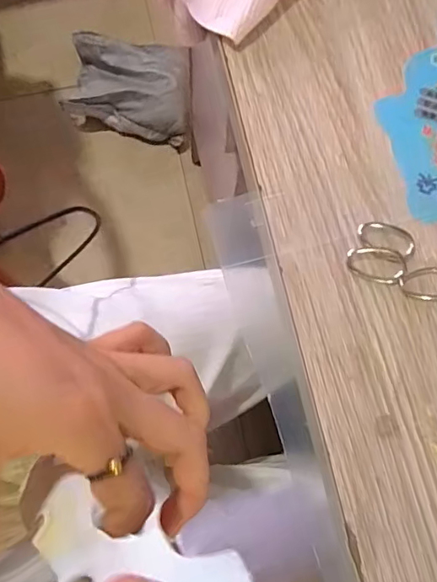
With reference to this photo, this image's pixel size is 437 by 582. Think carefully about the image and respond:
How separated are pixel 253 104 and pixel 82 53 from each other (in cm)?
92.3

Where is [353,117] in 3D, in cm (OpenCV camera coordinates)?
(8.3, -10.5, 31.4)

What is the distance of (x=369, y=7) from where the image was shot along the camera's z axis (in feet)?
1.088

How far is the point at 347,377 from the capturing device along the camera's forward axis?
0.892ft

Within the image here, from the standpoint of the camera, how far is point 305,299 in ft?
0.922

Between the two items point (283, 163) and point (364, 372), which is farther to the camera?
point (283, 163)

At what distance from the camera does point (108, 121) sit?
3.570 ft

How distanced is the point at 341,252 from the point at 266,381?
21.7 centimetres

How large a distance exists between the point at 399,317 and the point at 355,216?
0.064 m

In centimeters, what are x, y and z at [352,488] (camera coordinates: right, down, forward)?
(7.1, 10.5, 25.5)

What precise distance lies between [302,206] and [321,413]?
0.120 meters

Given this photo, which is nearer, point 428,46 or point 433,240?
point 433,240

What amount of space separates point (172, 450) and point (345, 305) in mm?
138

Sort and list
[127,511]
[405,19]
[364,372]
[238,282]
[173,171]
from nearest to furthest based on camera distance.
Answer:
[127,511] < [364,372] < [405,19] < [238,282] < [173,171]

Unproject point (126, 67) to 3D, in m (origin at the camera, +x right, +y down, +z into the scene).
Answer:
(-0.195, -0.472, 1.086)

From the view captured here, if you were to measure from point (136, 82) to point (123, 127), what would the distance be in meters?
0.094

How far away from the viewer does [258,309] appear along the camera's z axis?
17.86 inches

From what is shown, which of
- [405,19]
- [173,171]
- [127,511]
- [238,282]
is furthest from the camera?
[173,171]

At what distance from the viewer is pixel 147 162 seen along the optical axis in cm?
108.5

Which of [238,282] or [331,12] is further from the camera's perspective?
[238,282]

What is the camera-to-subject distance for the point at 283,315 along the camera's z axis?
45.1 centimetres

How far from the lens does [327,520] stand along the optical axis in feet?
1.339

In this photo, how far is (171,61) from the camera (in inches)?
42.18
